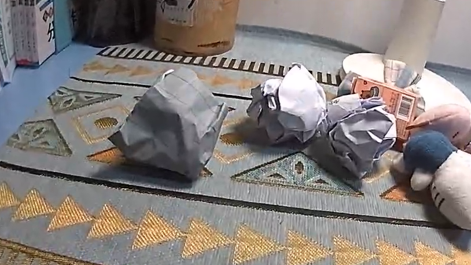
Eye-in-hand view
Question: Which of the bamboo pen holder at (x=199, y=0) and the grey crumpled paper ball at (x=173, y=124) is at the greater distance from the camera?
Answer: My answer is the bamboo pen holder.

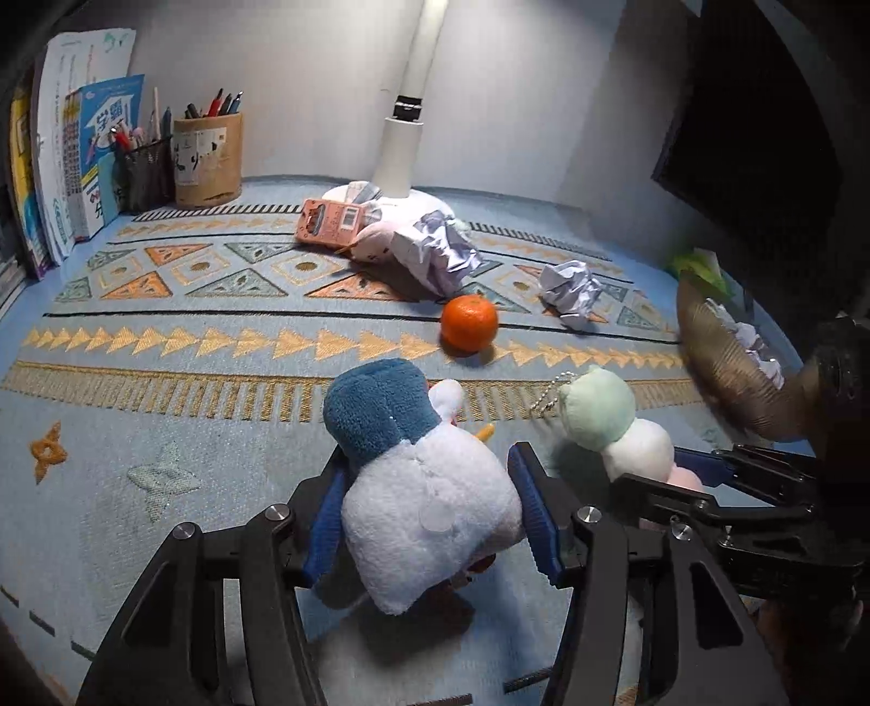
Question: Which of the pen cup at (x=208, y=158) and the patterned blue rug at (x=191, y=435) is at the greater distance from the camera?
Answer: My answer is the pen cup.

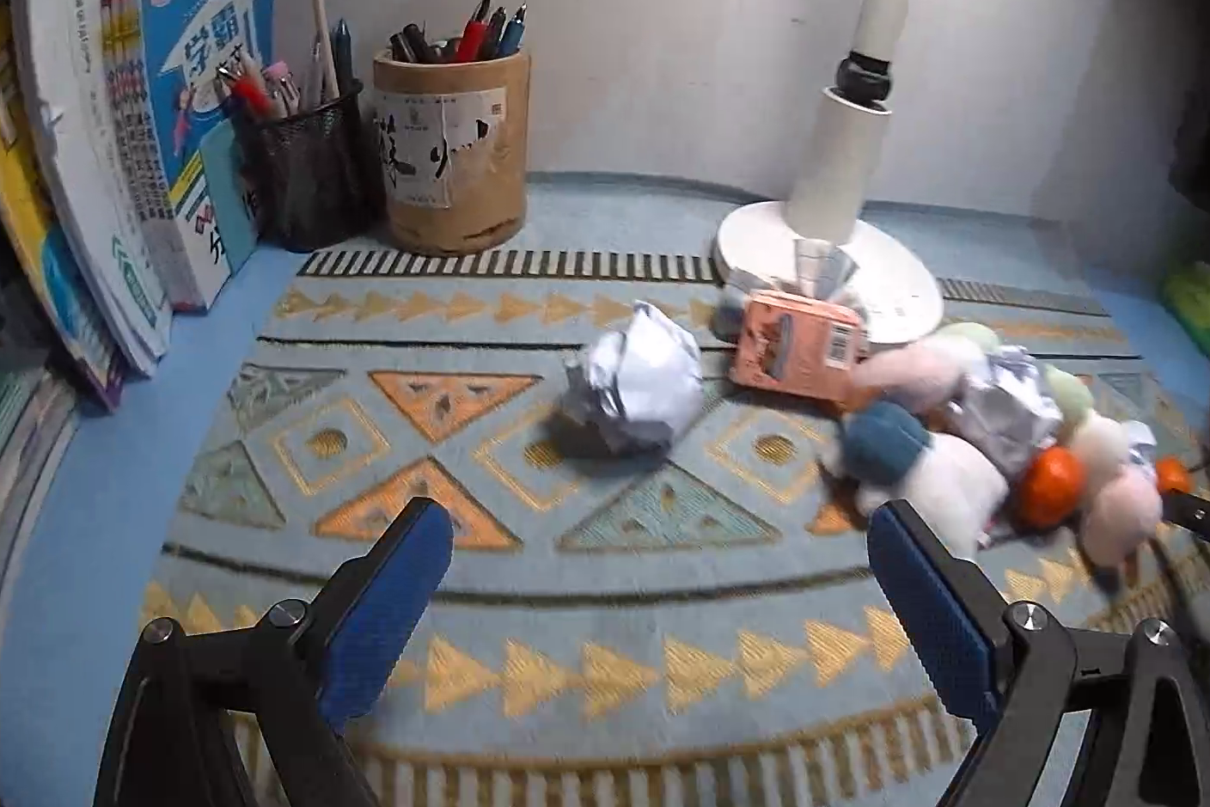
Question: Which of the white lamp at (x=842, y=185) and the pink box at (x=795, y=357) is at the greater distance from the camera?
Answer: My answer is the white lamp.

